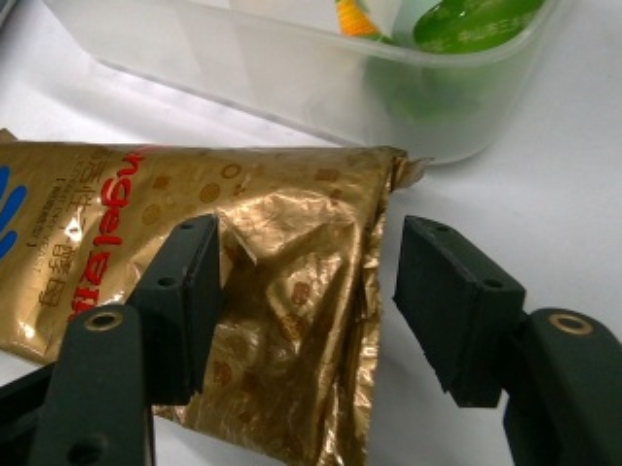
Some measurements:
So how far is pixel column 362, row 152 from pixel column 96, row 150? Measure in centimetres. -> 8.8 centimetres
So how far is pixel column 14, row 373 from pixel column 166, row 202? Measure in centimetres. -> 8.3 centimetres
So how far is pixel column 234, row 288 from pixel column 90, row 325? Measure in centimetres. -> 4.2 centimetres
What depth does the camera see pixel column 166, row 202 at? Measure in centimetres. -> 11.5 centimetres
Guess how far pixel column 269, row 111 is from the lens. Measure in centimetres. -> 16.7 centimetres
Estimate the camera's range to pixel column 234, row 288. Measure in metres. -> 0.102 metres
